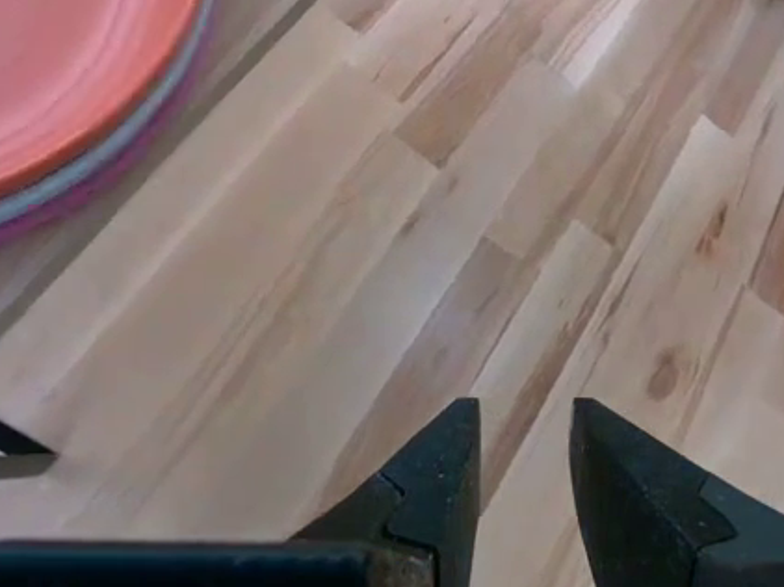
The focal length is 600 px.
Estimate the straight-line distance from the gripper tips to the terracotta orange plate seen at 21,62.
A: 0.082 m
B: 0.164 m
B
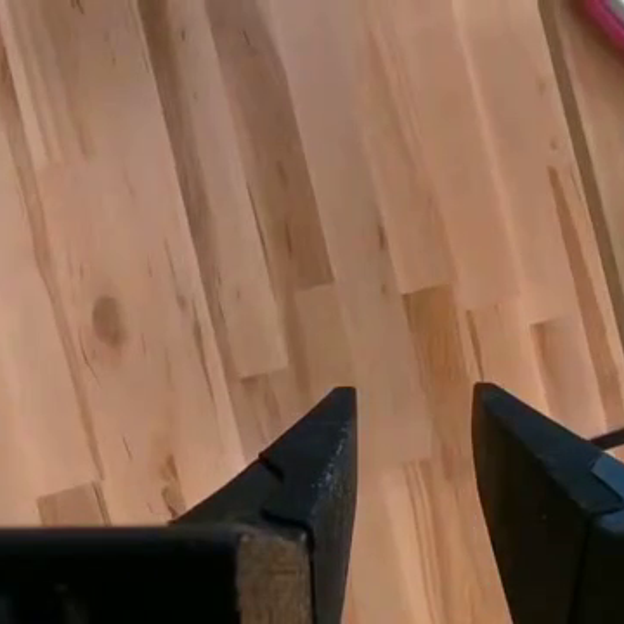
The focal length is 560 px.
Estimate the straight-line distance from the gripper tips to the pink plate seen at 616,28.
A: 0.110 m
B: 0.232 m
B
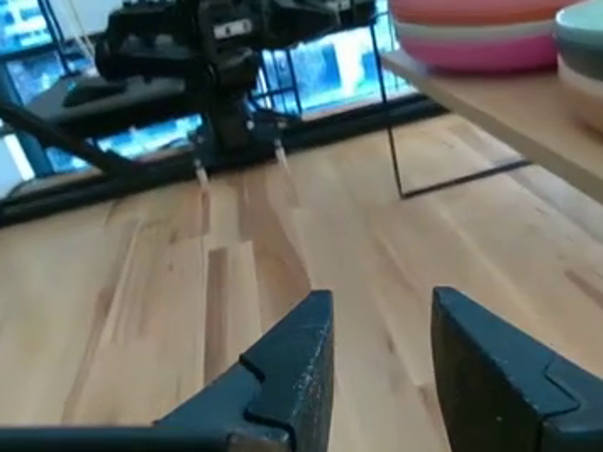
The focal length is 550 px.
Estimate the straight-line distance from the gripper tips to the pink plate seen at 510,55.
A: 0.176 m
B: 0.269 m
B
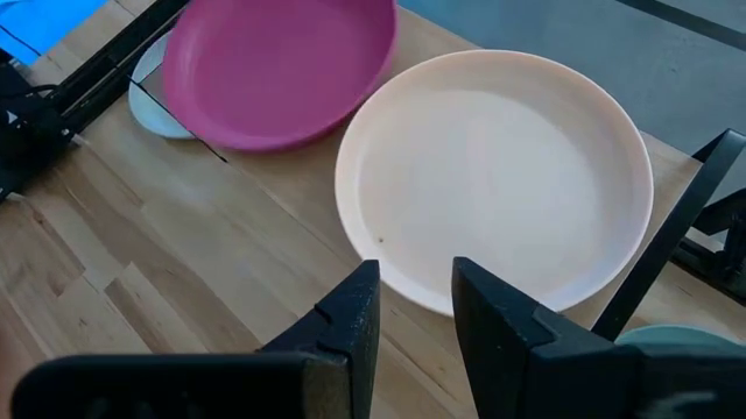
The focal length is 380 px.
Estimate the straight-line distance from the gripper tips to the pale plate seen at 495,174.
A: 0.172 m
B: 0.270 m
A
